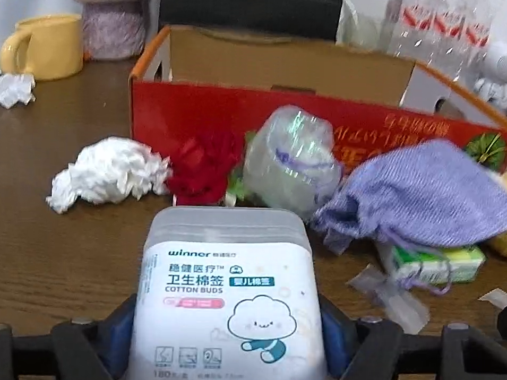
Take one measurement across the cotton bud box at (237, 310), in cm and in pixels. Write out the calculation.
Actual span ≈ 6.0 cm
Edges: (135, 311), (320, 310)
Span in pixels = √((320 - 135)² + (311 - 310)²) = 185 px
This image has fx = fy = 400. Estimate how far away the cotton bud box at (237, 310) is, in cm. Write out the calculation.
Depth = focal length × actual span / span in pixels = 400 × 6.0 / 185 = 13.0 cm
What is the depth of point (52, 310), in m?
0.181
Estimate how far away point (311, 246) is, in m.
0.242
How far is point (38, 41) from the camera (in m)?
0.437
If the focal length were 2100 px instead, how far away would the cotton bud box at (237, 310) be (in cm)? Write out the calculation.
Depth = focal length × actual span / span in pixels = 2100 × 6.0 / 185 = 68.1 cm
